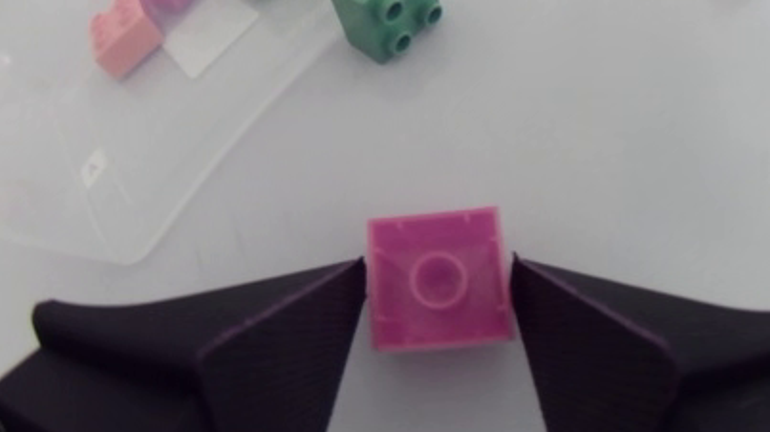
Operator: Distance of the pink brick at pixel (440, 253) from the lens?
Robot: 94 mm
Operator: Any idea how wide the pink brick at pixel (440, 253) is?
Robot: 32 mm
